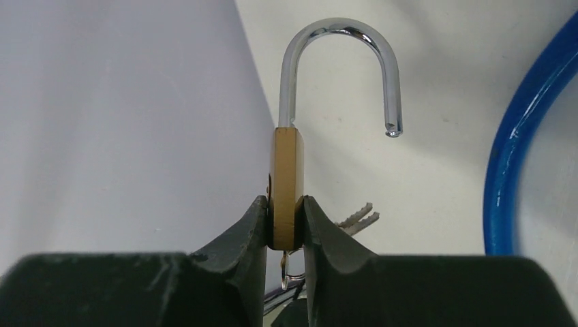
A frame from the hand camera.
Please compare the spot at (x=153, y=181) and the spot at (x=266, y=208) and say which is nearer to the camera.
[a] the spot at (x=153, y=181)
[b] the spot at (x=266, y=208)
b
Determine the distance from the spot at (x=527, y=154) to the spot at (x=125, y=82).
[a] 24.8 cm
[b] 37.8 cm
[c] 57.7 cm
c
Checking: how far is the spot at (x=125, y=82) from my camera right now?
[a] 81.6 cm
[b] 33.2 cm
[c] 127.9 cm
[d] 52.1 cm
d
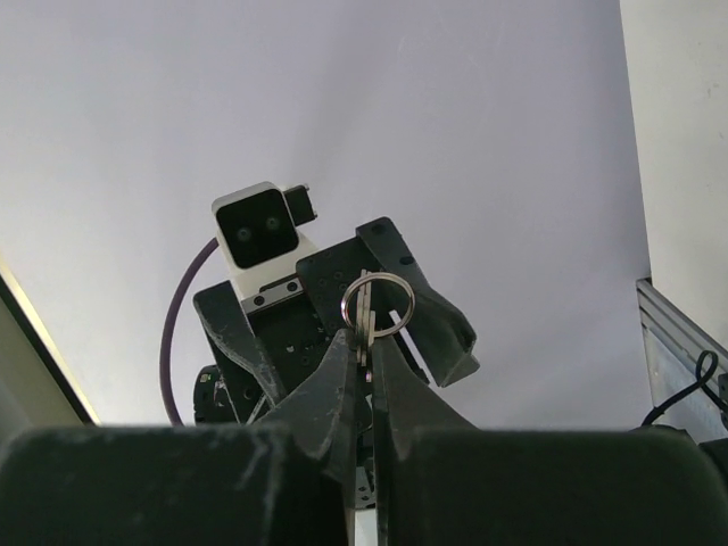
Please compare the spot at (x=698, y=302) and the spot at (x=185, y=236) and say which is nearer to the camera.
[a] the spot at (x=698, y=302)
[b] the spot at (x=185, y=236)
a
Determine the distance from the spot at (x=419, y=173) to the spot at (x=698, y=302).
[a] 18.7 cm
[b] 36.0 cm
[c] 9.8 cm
b
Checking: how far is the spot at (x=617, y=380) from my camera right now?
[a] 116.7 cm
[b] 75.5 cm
b
